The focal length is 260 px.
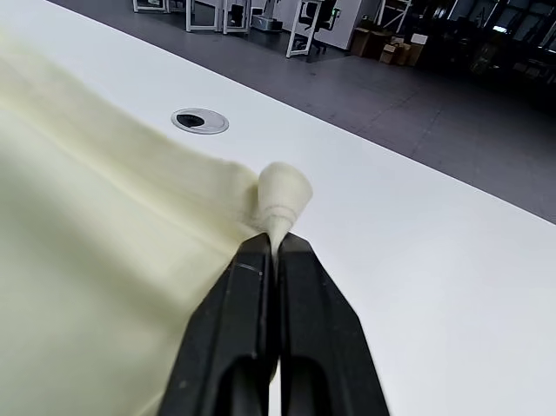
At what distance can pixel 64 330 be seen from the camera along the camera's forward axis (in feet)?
0.346

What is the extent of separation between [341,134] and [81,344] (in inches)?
12.33

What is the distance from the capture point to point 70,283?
12.2 centimetres

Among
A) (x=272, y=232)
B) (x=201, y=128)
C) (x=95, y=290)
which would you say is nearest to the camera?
(x=272, y=232)

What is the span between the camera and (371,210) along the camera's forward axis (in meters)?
0.226

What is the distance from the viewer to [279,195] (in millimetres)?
94

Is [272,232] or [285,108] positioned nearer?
[272,232]

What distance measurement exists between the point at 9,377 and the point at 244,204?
0.107 meters

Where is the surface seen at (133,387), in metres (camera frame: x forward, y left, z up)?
(0.094, 0.053, -0.067)

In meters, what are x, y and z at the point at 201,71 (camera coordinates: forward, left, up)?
(0.400, 0.112, 0.199)

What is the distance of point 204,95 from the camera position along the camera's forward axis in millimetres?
340

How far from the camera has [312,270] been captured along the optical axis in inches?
2.73

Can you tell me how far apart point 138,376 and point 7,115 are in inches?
8.58

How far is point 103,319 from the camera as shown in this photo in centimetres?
11.3

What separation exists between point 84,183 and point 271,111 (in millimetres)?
236

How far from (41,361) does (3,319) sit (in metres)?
0.027

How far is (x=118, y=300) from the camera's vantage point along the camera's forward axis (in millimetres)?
120

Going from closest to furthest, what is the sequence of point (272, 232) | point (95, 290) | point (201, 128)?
1. point (272, 232)
2. point (95, 290)
3. point (201, 128)

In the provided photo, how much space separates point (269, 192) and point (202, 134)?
0.196 metres

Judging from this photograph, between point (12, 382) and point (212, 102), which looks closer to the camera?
point (12, 382)

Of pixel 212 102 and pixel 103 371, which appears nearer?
pixel 103 371

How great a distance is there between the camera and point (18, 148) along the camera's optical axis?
0.569ft

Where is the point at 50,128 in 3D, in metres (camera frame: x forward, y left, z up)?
(0.197, 0.168, 0.059)
